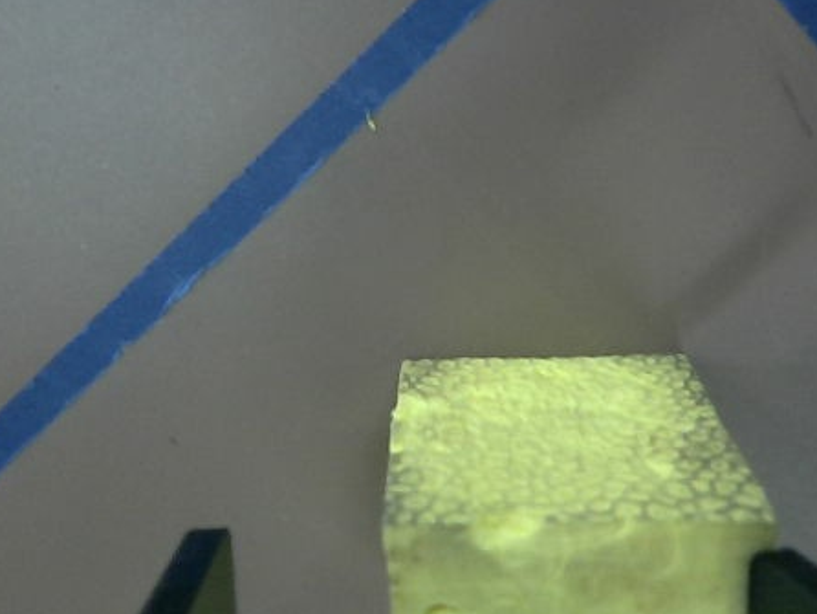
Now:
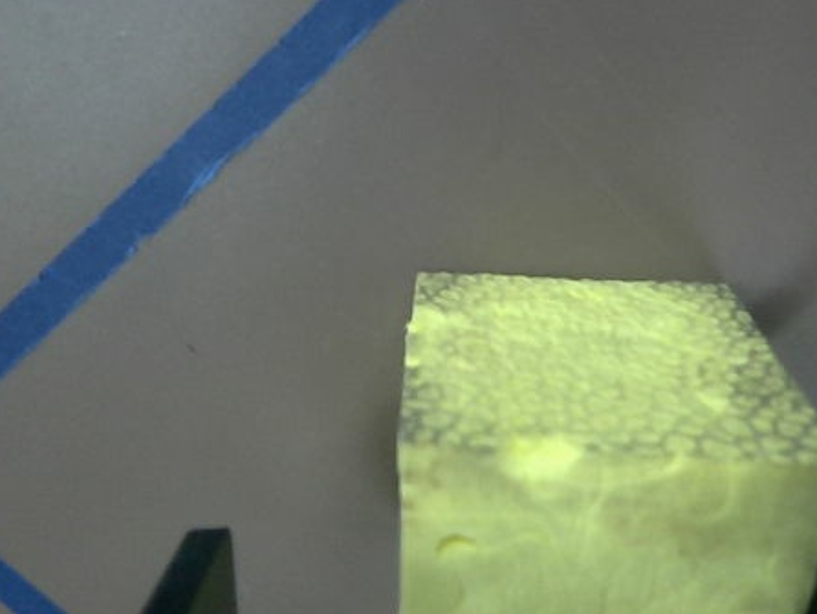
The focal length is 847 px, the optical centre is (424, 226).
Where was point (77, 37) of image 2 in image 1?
[65, 170]
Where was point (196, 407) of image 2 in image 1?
[179, 494]
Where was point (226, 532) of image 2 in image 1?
on the gripper
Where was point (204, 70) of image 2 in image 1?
[178, 197]
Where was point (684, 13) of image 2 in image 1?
[603, 141]
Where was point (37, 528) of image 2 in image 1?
[35, 607]
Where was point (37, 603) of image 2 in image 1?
out of view
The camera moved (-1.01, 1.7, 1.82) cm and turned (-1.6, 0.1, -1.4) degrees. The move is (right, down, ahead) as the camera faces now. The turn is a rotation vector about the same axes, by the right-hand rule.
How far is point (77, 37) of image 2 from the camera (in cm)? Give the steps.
Match in image 1: (65, 170)
Lens distortion: small
Without the rotation = (65, 170) rotated by (1.6, -0.1, 1.4) degrees = (64, 137)
Shift in y = 137 - 37 = 100 px
Pixels from centre = 137 - 226 = -89 px
Depth = (focal length * move down - pixels from centre * move ahead) / shift = (847 * 1.7 - (-89) * 1.82) / 100 = (1439.9 - (-161.98)) / 100 = 1601.88 / 100 = 16.0 cm
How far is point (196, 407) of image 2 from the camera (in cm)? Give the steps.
Match in image 1: (179, 494)
Lens distortion: small
Without the rotation = (179, 494) rotated by (1.6, -0.1, 1.4) degrees = (173, 462)
Shift in y = 462 - 407 = 55 px
Pixels from centre = 462 - 226 = 236 px
Depth = (focal length * move down - pixels from centre * move ahead) / shift = (847 * 1.7 - 236 * 1.82) / 55 = (1439.9 - 429.52) / 55 = 1010.38 / 55 = 18.4 cm
